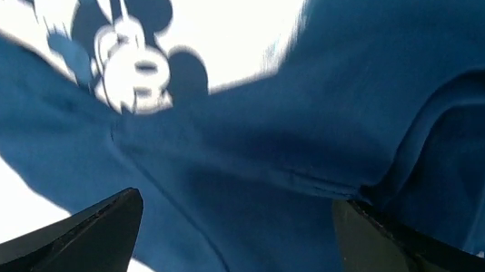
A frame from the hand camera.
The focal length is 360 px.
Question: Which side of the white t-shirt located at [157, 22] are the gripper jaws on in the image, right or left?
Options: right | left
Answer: right

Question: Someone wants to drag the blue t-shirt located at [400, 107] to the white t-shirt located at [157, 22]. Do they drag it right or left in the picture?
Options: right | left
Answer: left

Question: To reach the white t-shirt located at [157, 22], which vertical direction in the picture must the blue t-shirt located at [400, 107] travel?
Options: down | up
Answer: up

